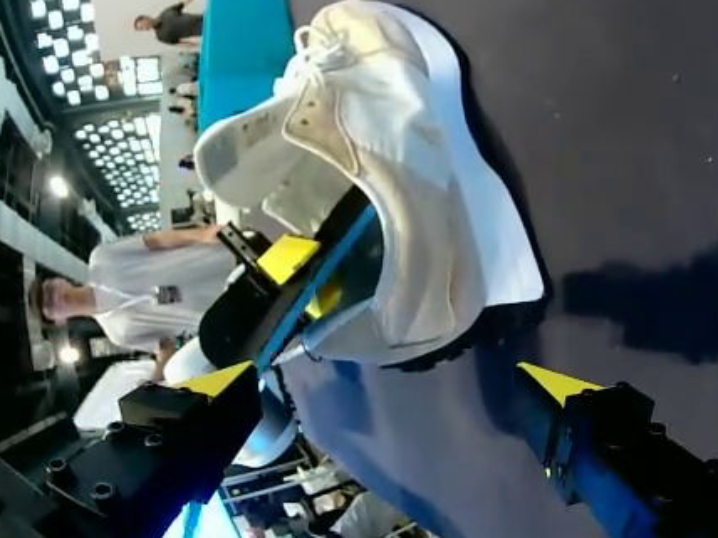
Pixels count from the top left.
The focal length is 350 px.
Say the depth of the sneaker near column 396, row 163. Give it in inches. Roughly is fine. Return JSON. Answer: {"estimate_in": 6}
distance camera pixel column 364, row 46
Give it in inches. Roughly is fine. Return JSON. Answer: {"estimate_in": 8}
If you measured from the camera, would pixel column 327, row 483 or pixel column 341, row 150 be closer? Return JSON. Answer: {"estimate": "pixel column 341, row 150"}
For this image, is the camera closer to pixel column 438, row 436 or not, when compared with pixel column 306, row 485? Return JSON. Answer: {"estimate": true}
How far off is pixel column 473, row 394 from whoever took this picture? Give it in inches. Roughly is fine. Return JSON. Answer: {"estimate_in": 10}
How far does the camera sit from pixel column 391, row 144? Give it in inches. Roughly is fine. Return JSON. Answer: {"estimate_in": 6}
